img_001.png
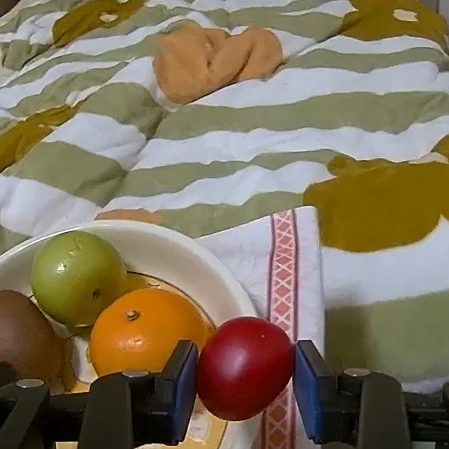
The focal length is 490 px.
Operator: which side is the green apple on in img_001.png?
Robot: left
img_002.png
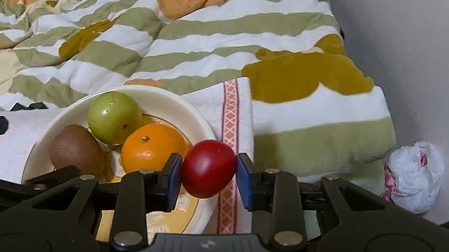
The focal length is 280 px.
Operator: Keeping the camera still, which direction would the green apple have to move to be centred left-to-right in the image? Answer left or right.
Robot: right
